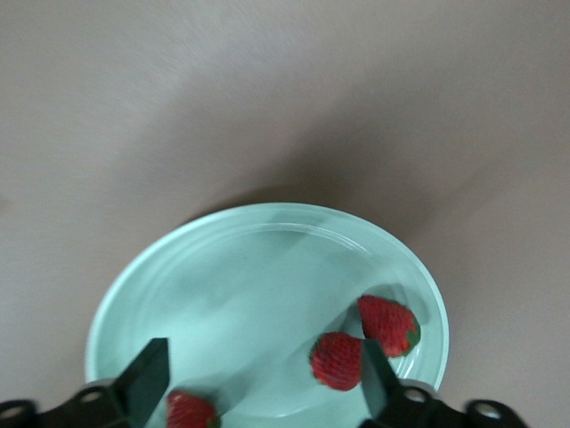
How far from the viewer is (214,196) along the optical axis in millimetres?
183

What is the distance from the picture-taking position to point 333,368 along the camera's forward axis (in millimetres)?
183

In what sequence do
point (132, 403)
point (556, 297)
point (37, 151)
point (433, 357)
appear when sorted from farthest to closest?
1. point (556, 297)
2. point (433, 357)
3. point (37, 151)
4. point (132, 403)

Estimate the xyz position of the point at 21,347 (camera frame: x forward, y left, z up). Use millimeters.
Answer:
(197, 153, -74)

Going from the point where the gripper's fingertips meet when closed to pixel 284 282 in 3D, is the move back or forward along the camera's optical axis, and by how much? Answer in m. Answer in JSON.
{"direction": "forward", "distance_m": 0.034}

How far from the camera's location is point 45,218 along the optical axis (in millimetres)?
176

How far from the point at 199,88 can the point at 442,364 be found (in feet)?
0.659

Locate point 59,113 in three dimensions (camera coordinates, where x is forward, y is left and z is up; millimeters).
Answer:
(163, 109, 50)

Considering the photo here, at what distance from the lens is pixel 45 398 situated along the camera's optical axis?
0.209m

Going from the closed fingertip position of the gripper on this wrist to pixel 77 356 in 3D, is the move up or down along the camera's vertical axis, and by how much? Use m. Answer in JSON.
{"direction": "down", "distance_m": 0.020}

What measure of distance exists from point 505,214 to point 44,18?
25.8 centimetres

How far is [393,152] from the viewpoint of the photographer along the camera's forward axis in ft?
0.611

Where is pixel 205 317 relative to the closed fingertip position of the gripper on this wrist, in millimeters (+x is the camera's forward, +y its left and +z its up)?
(35, 37, 4)

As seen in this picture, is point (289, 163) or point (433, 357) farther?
point (433, 357)

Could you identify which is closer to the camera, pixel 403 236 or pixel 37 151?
pixel 37 151

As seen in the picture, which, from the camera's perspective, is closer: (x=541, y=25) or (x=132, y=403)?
(x=132, y=403)

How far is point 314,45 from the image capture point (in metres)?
0.166

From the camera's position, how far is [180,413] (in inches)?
7.90

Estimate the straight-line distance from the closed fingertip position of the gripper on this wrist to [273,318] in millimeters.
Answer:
41

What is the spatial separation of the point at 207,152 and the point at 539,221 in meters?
0.202

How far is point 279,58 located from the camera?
0.166m

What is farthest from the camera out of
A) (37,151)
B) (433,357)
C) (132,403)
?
(433,357)

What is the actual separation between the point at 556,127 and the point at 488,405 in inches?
6.65

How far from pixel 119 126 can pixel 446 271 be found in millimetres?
202

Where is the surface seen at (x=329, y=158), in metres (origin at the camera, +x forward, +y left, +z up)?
(0.183, -0.022, 0.032)

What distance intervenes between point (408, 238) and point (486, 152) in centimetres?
6.5

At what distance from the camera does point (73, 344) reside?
0.200 metres
